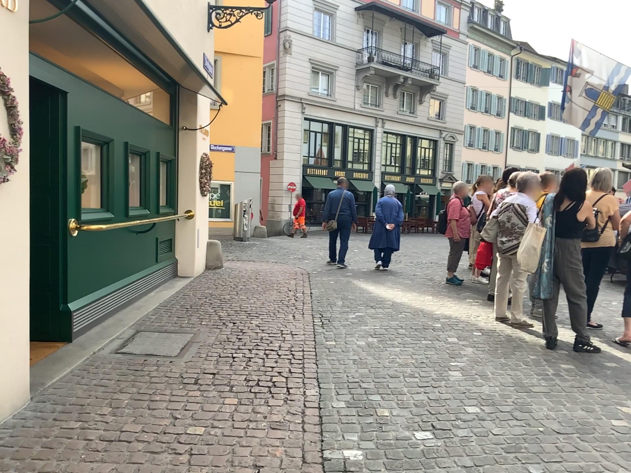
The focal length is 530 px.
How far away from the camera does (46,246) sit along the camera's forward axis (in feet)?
13.9

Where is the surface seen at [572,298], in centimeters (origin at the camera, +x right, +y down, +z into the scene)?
(229, 54, 461)

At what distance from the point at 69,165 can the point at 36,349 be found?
1.48 m

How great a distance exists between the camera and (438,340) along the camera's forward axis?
481 cm

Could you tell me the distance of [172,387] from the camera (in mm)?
3547

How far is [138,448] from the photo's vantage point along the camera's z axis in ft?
8.77

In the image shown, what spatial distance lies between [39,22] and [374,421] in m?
3.00

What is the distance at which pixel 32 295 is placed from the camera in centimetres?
418

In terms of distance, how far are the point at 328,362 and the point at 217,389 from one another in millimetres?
1045

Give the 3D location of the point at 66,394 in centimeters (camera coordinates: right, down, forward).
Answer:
(-154, 100, 332)

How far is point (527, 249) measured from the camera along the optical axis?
4.86 meters

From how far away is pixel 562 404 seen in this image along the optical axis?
3.35m

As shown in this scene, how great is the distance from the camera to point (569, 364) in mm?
4145

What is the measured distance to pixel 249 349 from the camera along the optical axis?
14.6 ft

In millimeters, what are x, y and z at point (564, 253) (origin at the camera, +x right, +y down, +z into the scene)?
(2206, 148, 4559)

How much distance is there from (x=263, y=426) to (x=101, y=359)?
1.66 meters

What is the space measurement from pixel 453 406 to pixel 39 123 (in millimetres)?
3632

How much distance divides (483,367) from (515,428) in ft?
3.59
